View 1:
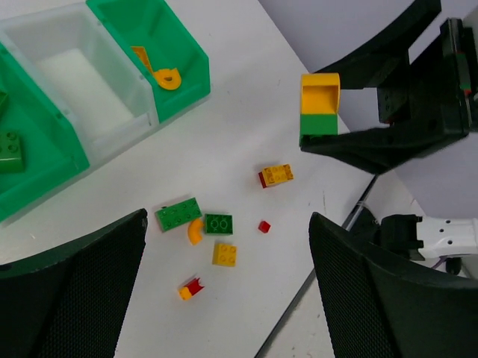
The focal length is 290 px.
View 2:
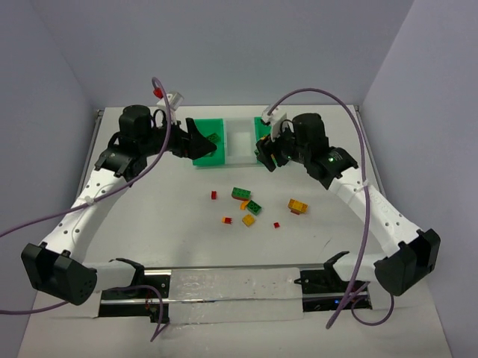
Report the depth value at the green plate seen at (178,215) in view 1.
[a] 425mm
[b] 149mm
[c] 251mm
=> [a]
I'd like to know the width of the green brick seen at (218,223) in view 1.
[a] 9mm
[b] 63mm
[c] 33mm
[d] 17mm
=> [c]
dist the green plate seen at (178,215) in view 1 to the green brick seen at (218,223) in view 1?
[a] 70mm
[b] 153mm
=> [a]
